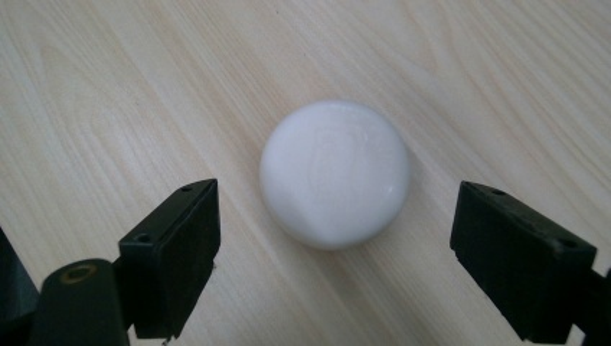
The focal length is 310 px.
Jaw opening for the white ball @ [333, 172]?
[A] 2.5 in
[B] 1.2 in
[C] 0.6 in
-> A
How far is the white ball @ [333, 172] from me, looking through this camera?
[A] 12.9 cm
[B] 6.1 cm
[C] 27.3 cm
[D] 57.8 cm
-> A
